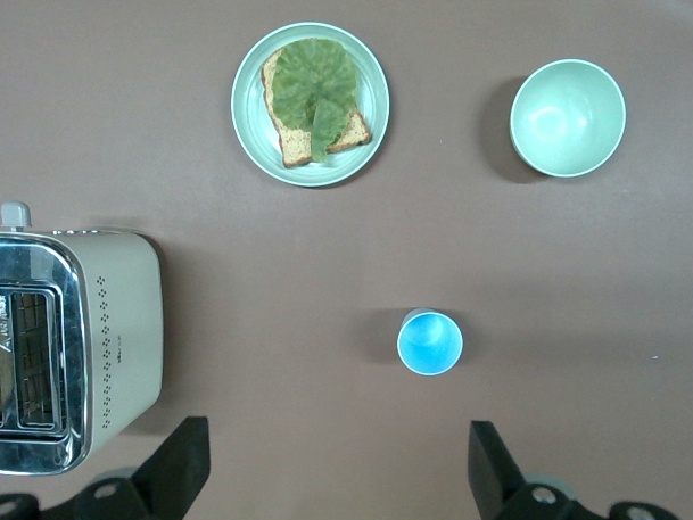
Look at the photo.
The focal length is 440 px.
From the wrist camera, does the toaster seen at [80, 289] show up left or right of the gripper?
left
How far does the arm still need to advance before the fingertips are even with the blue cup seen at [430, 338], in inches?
16.7
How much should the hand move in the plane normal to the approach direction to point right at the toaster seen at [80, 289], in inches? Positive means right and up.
[-10.8, 1.1]
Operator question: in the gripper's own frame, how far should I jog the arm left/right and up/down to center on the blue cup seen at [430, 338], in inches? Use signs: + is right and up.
[3.7, -2.2]
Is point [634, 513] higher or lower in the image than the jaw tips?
lower
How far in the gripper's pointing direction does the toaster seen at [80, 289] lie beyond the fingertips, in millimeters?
272
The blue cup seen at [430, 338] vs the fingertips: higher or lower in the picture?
higher
